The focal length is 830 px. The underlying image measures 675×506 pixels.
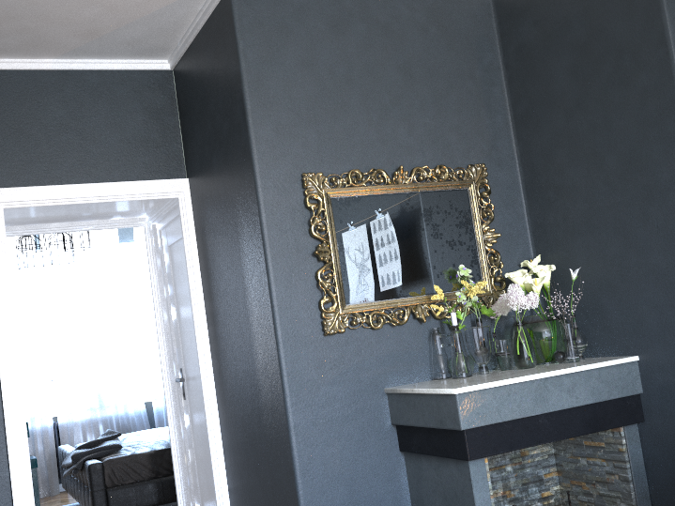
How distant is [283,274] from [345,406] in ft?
2.22

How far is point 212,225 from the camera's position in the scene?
14.8 ft

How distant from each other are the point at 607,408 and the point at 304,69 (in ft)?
6.94

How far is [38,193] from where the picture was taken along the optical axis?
177 inches

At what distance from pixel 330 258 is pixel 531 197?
121 cm

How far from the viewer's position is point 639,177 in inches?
147

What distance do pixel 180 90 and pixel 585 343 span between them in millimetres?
2643

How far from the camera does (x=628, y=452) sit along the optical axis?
12.5 ft

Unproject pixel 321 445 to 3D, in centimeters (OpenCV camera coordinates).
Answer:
(-7, 88, 379)

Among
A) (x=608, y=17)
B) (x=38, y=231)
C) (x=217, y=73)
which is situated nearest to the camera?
(x=608, y=17)

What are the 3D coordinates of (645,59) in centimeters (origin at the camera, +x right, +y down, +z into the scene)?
(133, -84, 366)

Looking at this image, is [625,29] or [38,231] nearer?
[625,29]

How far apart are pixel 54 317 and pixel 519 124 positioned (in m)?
6.05

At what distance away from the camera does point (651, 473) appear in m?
3.83

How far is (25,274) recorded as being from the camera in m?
8.70

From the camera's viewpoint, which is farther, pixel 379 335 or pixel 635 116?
pixel 379 335

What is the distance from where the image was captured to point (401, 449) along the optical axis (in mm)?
3932

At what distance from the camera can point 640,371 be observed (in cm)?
384

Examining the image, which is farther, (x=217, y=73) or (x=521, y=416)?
(x=217, y=73)

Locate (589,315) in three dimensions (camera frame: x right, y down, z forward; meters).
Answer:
(1.23, 0.31, 4.11)

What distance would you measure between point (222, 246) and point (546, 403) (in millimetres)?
1823

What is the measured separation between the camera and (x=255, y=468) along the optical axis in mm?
4210

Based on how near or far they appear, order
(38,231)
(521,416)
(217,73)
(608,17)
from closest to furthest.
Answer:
(521,416)
(608,17)
(217,73)
(38,231)
